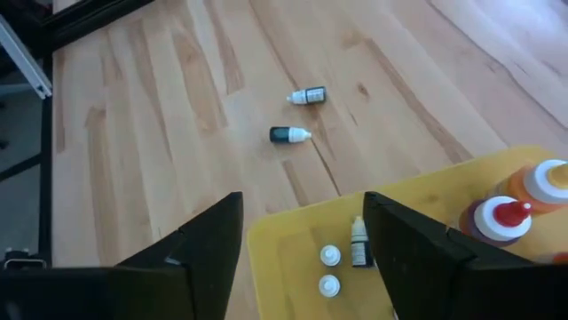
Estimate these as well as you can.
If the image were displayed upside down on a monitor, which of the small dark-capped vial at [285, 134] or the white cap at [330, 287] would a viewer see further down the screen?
the small dark-capped vial
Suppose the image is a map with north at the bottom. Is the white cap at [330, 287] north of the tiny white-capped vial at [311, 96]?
yes
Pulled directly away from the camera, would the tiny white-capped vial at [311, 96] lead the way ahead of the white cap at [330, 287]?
yes
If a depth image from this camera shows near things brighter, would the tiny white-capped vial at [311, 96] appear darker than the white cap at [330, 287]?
yes
